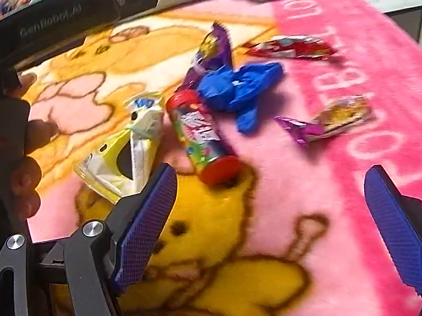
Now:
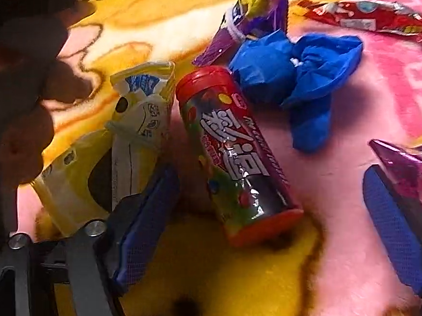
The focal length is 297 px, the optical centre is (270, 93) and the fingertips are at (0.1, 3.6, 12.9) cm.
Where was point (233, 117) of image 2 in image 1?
[199, 114]
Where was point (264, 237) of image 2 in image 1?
[221, 180]
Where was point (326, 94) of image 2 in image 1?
[251, 97]
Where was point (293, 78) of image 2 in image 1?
[234, 91]
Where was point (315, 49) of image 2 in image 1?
[248, 73]
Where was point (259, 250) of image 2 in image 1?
[219, 188]
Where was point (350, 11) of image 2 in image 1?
[276, 46]
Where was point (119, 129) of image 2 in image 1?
[134, 129]
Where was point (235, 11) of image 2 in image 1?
[198, 55]
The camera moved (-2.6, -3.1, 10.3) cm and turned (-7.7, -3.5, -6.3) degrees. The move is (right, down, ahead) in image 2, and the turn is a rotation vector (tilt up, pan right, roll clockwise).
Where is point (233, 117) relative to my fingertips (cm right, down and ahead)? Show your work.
Match in image 1: (199, 114)
Lens distortion: small
Corrected for the turn = (199, 114) rotated by (7.7, 3.5, 6.3) degrees = (218, 67)
Shift in y = 67 - 117 = -50 px
Pixels from centre = 67 - 93 = -26 px
Depth = (focal length · move down - pixels from centre · move ahead) / shift = (297 · (-3.1) - (-26) · 10.3) / (-50) = (-920.7 - (-267.8)) / (-50) = -652.9 / (-50) = 13.1 cm
Right of the camera = (x - centre x) · depth / focal length = (233 - 270) · 13.1 / 297 = -1.6 cm
Down from the camera = (y - centre y) · depth / focal length = (117 - 93) · 13.1 / 297 = 1.1 cm
Offset = (right, down, depth) - fingertips = (-1.6, 1.1, 13.1) - (0.1, 3.6, 12.9) = (-1.7, -2.5, 0.2) cm
Between the fingers? no
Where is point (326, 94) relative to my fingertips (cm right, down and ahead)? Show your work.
Match in image 1: (251, 97)
Lens distortion: small
Corrected for the turn = (251, 97) rotated by (7.7, 3.5, 6.3) degrees = (271, 56)
Shift in x = 271 - 326 = -55 px
Pixels from centre = 271 - 270 = 1 px
Depth = (focal length · move right - pixels from centre · move ahead) / shift = (297 · (-2.6) - 1 · 10.3) / (-55) = (-772.2 - 10.3) / (-55) = -782.5 / (-55) = 14.2 cm
Right of the camera = (x - centre x) · depth / focal length = (326 - 270) · 14.2 / 297 = 2.7 cm
Down from the camera = (y - centre y) · depth / focal length = (94 - 93) · 14.2 / 297 = 0.0 cm
Offset = (right, down, depth) - fingertips = (2.7, 0.0, 14.2) - (0.1, 3.6, 12.9) = (2.6, -3.6, 1.3) cm
Between the fingers? no
